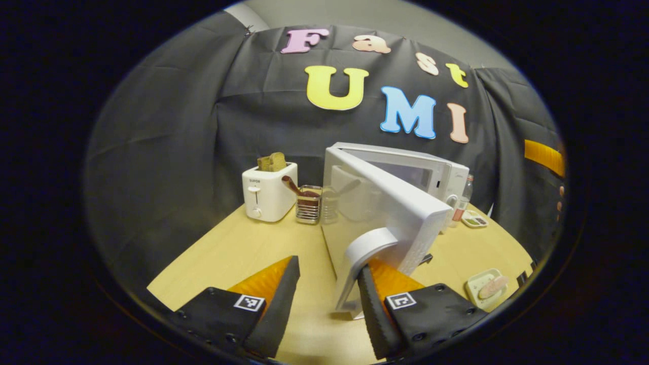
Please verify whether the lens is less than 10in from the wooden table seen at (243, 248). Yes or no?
No
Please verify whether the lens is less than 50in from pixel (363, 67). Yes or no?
Yes
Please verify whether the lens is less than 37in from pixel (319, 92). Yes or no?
Yes
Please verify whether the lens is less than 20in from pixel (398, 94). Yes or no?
No
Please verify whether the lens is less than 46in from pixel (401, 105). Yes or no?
Yes
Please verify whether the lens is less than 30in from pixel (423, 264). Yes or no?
Yes
